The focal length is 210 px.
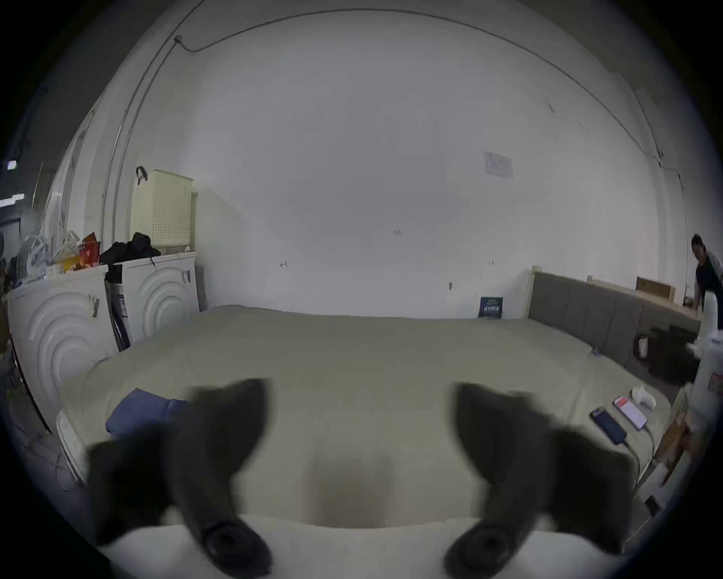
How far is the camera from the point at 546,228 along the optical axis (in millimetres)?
1091

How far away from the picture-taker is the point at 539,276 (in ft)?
3.375

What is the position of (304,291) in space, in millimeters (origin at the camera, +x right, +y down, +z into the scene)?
(-330, 8, 1198)

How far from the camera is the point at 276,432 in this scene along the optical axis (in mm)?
349

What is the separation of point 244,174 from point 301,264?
69.2 centimetres

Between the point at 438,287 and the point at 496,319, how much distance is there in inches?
16.66

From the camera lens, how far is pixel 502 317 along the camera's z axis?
121.7 cm

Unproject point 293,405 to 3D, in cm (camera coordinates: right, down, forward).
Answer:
(-16.1, 27.2, 44.1)

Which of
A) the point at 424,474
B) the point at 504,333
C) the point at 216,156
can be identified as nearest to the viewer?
the point at 424,474

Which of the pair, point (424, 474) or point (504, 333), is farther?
point (504, 333)

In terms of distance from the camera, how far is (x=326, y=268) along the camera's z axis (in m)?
1.172

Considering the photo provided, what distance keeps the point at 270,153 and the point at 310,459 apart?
1.419 meters

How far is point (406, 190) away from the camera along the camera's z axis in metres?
1.083

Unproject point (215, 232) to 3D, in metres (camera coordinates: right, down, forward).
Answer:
(-0.943, -0.374, 1.137)

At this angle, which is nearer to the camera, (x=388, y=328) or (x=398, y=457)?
(x=398, y=457)

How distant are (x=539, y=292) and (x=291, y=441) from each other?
1431mm

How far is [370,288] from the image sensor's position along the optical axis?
1187 millimetres

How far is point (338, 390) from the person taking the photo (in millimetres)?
516

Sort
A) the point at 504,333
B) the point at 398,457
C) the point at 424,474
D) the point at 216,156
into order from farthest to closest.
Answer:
the point at 216,156
the point at 504,333
the point at 398,457
the point at 424,474

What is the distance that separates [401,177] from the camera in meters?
1.068

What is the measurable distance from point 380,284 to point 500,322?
738mm

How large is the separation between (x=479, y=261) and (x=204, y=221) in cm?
177.5
